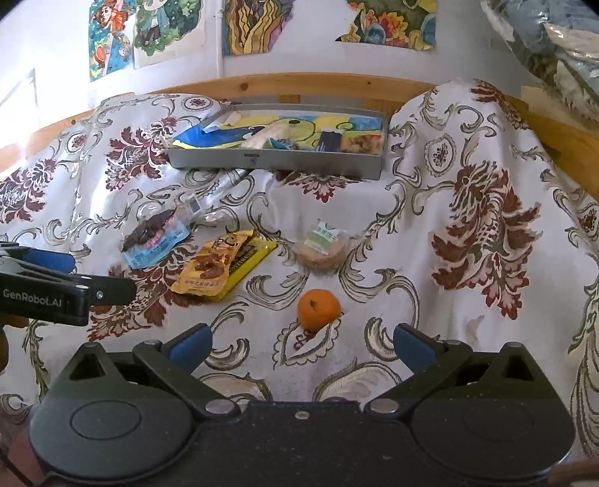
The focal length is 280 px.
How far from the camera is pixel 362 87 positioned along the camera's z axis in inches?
20.23

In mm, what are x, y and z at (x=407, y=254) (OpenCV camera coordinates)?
(102, -4, 264)

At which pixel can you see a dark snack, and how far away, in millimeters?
(154, 238), 323 millimeters

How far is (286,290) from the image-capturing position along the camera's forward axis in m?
0.266

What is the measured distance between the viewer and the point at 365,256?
0.291 metres

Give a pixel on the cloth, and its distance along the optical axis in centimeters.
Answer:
(486, 224), 19.7 centimeters

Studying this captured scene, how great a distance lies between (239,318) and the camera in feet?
0.779

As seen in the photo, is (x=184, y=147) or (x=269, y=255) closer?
(x=269, y=255)

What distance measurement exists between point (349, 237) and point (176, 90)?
2.003 feet

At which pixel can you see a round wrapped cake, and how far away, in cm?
(322,245), 28.0 cm

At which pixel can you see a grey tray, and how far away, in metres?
(277, 162), 0.378 metres

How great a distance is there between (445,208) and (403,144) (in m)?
0.163

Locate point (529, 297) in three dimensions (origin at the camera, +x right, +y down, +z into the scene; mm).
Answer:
(171, 30, 159)

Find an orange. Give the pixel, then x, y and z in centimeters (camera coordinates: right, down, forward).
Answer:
(318, 308), at (1.2, 4.0, 22.0)

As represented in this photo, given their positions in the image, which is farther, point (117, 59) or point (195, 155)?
point (117, 59)

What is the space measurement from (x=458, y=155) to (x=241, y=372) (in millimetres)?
346

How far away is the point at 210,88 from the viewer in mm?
565

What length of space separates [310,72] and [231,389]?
0.617 meters

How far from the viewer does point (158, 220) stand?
0.323 meters

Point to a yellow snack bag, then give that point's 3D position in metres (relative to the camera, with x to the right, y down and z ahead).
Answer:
(221, 264), at (-0.082, 0.006, 0.274)

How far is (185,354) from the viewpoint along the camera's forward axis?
0.094 m

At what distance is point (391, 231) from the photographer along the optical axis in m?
0.312

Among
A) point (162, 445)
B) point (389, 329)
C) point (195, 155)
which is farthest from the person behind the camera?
point (195, 155)
